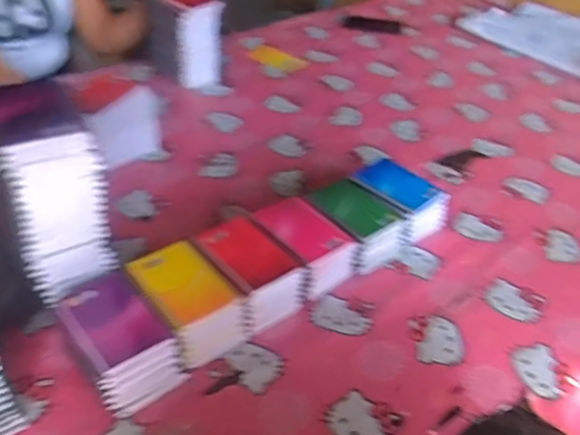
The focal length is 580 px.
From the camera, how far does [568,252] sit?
98.1 cm

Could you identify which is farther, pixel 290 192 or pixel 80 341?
pixel 290 192

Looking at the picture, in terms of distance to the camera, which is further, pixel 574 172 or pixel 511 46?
pixel 511 46

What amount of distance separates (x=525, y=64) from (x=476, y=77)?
23.3cm

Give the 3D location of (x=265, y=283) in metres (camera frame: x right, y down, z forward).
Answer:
(-0.031, 0.084, 0.746)

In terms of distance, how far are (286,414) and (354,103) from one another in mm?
839

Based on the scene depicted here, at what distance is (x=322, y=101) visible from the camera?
1.351 meters

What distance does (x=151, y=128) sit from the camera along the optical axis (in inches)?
42.95

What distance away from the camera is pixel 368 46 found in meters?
1.632

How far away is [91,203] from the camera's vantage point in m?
0.696

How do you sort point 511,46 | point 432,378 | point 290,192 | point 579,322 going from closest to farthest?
point 432,378 → point 579,322 → point 290,192 → point 511,46

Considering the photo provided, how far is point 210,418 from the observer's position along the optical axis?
67.1 cm

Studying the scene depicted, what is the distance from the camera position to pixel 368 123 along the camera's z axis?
1281 millimetres

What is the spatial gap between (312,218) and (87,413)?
388mm

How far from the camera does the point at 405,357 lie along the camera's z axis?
2.484 ft

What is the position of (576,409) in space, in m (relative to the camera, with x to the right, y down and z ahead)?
(0.364, 0.243, 0.720)

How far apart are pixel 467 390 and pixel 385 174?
401mm

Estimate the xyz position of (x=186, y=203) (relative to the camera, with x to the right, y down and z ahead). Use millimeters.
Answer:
(-182, -23, 1037)

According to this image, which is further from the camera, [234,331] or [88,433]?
[234,331]

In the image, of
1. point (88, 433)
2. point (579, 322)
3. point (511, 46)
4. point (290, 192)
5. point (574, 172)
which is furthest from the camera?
point (511, 46)

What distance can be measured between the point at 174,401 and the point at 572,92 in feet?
4.539

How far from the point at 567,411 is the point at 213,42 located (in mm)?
970

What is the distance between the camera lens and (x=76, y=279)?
75.4 cm
